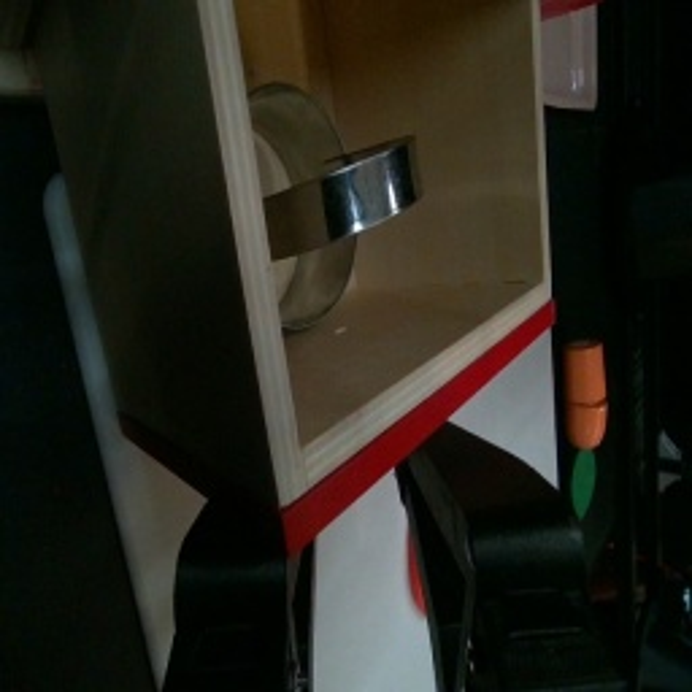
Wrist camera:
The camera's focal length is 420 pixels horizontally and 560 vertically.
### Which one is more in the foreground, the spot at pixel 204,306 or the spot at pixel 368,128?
spot at pixel 204,306

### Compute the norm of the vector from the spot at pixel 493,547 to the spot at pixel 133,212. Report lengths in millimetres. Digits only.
86

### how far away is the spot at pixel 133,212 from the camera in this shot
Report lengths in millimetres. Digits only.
89

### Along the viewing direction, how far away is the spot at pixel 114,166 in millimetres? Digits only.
91

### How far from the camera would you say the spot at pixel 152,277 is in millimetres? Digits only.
89

